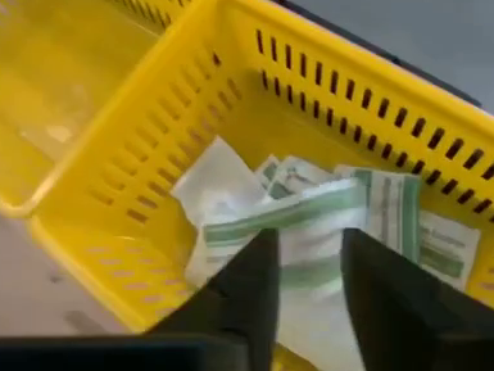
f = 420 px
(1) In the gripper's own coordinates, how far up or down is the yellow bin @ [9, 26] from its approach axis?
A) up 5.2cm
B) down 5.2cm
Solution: A
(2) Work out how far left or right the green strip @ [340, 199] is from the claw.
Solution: Right 1.6cm
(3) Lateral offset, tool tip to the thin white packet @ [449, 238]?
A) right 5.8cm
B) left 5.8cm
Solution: A
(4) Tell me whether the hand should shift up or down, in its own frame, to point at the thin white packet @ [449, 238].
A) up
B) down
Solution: B
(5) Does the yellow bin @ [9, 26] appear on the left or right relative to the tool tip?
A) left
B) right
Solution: A
